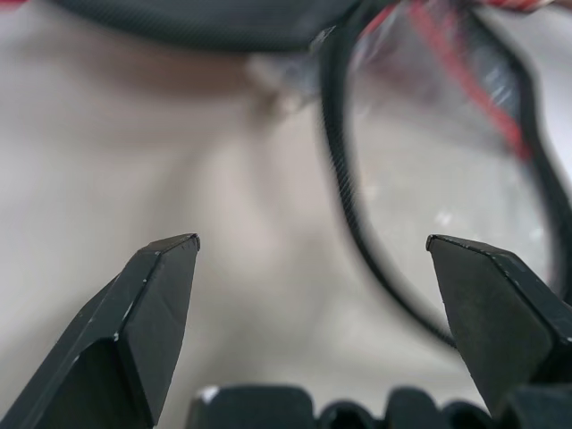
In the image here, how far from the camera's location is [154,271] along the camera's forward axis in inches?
2.78

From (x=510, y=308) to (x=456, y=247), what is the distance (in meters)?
0.024

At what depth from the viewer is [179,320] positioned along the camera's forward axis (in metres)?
0.081

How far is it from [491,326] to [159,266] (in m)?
0.070

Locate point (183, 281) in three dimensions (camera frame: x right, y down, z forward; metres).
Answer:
(-0.025, 0.016, 0.087)

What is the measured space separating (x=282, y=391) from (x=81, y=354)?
3.3 cm

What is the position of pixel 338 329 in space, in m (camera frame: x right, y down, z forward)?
(0.020, 0.043, 0.134)

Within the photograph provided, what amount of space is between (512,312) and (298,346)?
77 mm

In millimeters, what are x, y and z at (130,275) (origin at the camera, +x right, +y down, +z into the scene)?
(-31, 12, 69)

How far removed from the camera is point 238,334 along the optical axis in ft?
0.399

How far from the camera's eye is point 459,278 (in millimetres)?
87

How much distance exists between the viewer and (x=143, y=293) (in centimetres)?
6.5

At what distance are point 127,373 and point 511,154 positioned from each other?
243 millimetres

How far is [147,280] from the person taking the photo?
0.068 m

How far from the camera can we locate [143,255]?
0.075 metres

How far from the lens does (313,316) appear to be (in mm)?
135

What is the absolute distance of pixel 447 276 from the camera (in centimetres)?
9.4
